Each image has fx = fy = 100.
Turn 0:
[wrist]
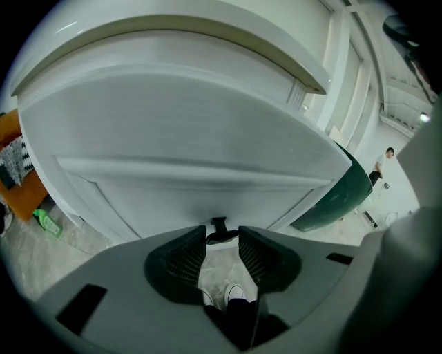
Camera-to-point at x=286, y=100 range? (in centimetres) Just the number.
17.0
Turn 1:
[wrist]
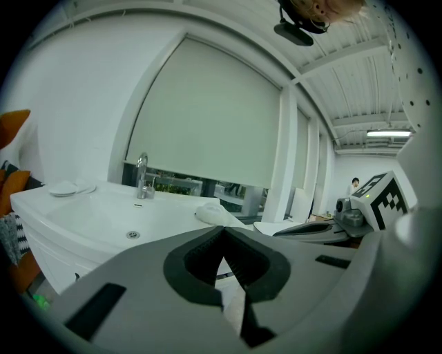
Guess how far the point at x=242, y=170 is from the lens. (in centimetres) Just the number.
105.5
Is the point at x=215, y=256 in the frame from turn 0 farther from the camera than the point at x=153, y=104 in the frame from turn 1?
no
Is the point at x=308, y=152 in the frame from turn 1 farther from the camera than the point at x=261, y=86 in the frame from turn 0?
yes
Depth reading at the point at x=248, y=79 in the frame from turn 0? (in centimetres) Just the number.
13.9
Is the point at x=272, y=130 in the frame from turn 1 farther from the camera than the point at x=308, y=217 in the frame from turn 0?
yes
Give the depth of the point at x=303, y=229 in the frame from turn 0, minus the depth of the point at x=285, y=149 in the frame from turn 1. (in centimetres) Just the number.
-48.6
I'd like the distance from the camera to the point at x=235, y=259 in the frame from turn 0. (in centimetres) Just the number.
46.7
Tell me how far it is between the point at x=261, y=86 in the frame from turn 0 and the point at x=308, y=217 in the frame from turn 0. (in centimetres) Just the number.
87.2
